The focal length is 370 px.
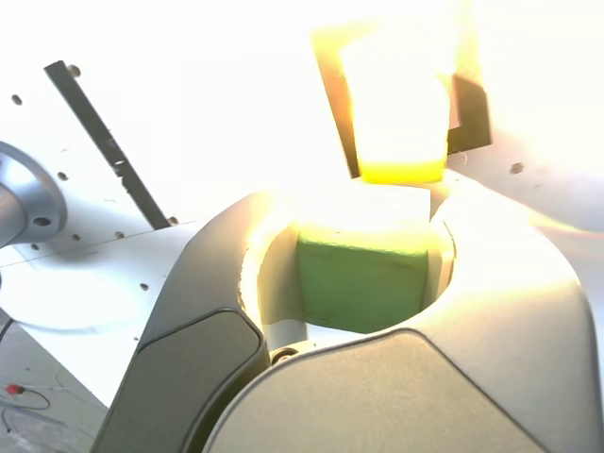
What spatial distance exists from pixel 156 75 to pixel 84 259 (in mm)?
224

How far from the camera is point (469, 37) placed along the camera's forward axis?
21.3 cm

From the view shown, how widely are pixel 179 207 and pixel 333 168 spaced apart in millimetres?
140

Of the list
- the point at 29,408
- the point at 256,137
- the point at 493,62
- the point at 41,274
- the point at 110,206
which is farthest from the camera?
the point at 29,408

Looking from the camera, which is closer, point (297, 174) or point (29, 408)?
point (297, 174)

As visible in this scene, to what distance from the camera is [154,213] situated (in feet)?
1.082

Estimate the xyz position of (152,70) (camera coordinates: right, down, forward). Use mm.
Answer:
(-103, -110, 256)

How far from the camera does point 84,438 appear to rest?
8.626ft

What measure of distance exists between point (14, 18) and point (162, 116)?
0.113 m

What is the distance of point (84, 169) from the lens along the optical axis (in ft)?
1.031

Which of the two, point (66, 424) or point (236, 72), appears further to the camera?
point (66, 424)

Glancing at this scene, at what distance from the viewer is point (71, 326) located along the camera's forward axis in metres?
0.460

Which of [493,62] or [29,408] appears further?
[29,408]

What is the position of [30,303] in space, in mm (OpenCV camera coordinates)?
(-328, 93, 446)

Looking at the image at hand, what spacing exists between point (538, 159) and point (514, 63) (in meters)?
0.068

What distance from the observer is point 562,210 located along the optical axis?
26.4 centimetres

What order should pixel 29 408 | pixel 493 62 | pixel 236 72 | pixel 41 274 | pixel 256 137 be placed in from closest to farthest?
pixel 493 62 → pixel 236 72 → pixel 256 137 → pixel 41 274 → pixel 29 408

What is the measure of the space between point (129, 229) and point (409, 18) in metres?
0.289

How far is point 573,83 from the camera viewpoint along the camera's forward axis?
0.713ft

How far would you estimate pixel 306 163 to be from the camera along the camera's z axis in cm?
27.7

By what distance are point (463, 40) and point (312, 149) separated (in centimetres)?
11.6

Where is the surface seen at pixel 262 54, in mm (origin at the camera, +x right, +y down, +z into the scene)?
(-24, -112, 238)

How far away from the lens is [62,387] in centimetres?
224.1
